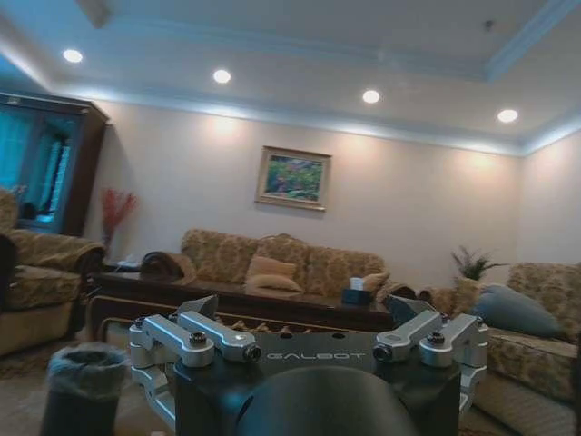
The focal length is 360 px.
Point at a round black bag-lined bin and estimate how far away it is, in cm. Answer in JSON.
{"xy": [80, 393], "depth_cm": 112.8}
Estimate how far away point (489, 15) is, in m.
2.652
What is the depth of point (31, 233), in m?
2.475
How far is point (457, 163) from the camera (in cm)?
427.2
